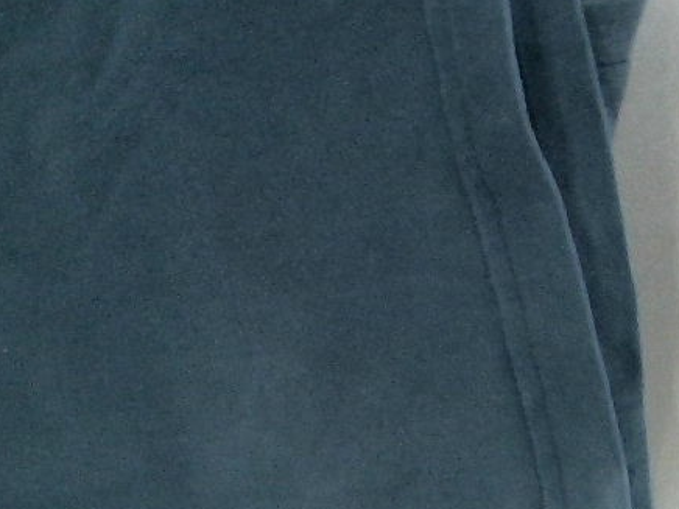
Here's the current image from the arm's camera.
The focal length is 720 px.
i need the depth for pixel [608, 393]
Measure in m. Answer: 0.169 m
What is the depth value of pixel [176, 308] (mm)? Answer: 189 mm
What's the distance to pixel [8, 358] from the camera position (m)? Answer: 0.194 m
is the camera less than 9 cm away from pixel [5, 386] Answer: no
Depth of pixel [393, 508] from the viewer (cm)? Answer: 18.2 cm
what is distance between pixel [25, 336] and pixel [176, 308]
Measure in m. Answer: 0.042 m
